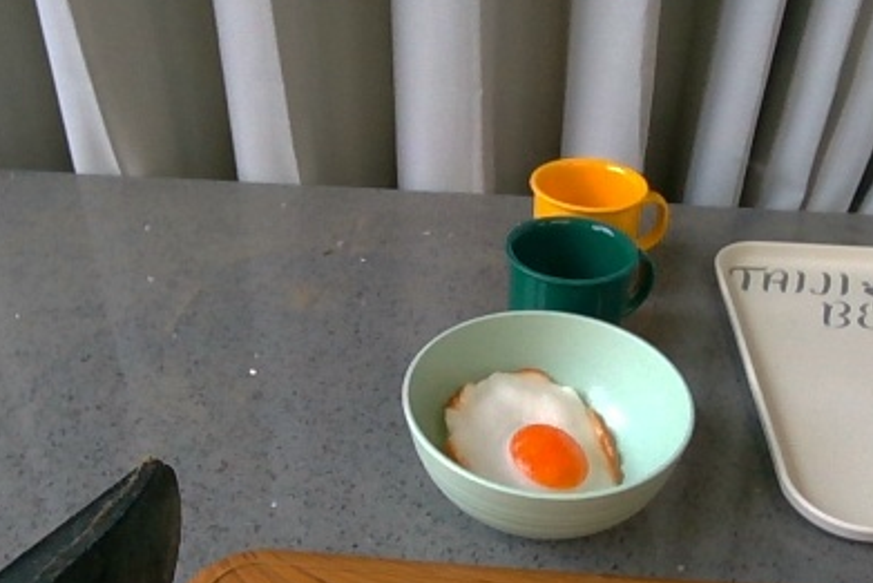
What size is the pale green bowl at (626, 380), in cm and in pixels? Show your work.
Real span ≈ 12.3 cm
Edges: (407, 424), (693, 424)
Span in pixels = 693 − 407 = 286 px
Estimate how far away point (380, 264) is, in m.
0.606
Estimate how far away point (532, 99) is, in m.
0.681
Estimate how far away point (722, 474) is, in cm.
43.5
